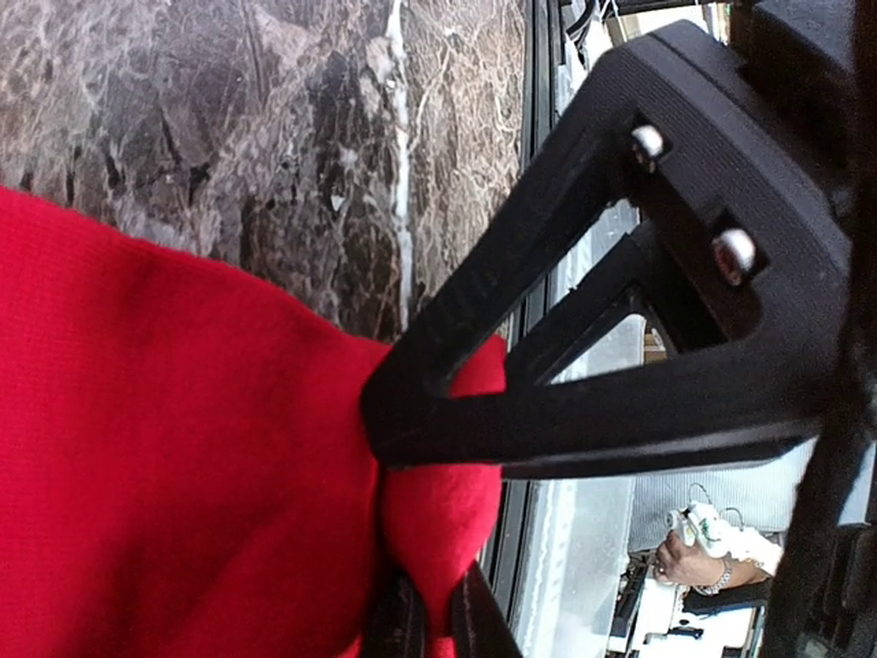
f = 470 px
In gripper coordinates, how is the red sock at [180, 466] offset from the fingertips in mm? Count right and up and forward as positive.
[-37, 43, -16]

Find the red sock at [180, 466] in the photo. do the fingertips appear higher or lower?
lower

